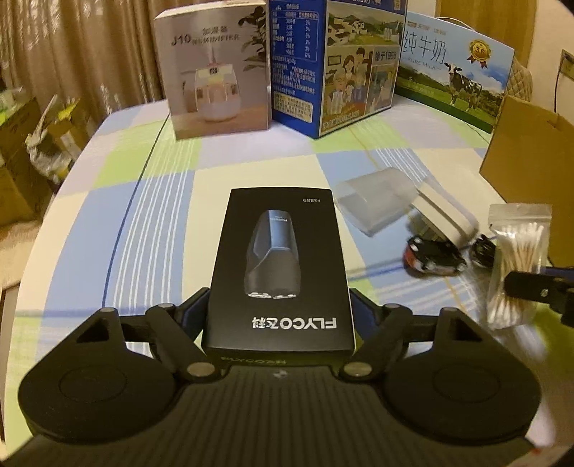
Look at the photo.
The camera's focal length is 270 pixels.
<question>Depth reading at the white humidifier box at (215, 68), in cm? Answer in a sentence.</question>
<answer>The camera's distance to the white humidifier box at (215, 68) comes out to 28 centimeters.</answer>
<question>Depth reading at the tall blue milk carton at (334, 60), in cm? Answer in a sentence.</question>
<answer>The camera's distance to the tall blue milk carton at (334, 60) comes out to 27 centimeters.</answer>
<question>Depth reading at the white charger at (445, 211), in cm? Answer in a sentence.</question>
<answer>The camera's distance to the white charger at (445, 211) comes out to 18 centimeters.</answer>
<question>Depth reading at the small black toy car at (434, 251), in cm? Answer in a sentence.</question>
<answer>The camera's distance to the small black toy car at (434, 251) comes out to 19 centimeters.</answer>
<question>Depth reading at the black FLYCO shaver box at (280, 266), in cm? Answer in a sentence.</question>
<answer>The camera's distance to the black FLYCO shaver box at (280, 266) comes out to 14 centimeters.</answer>
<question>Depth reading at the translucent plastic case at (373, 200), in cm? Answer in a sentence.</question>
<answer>The camera's distance to the translucent plastic case at (373, 200) comes out to 22 centimeters.</answer>
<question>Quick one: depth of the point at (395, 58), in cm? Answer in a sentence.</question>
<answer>The point at (395, 58) appears at a camera distance of 35 centimeters.</answer>
